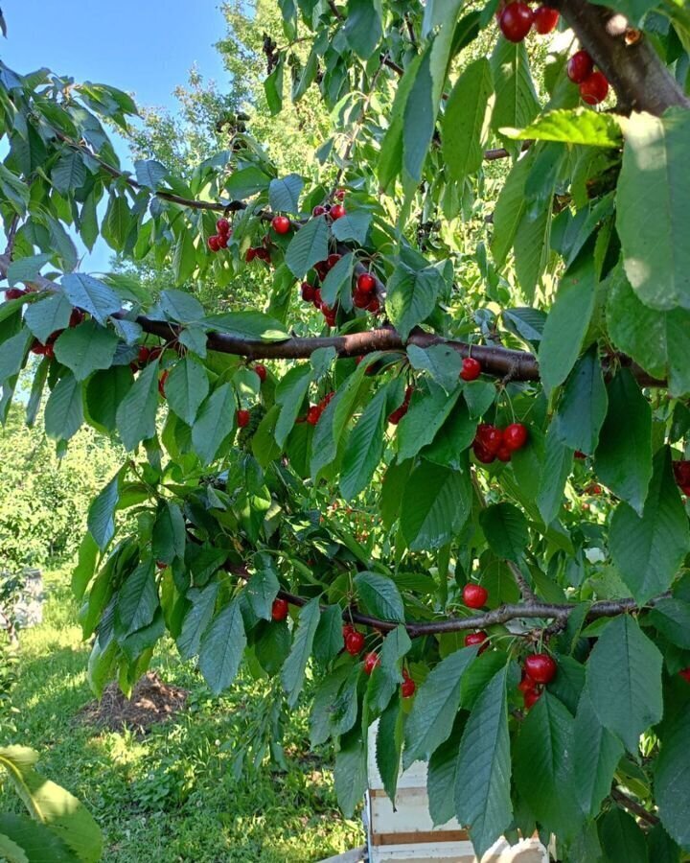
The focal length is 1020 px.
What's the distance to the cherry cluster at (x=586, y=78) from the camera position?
Approximately 0.658 m.

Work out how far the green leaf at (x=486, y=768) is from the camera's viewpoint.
Approximately 0.749 m.

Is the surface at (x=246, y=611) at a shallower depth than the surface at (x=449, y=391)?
Nope.

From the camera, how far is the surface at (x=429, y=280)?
Approximately 0.931 m.

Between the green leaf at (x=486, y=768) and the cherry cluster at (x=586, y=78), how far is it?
Approximately 0.488 m.

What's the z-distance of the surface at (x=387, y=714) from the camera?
Approximately 0.915 m.

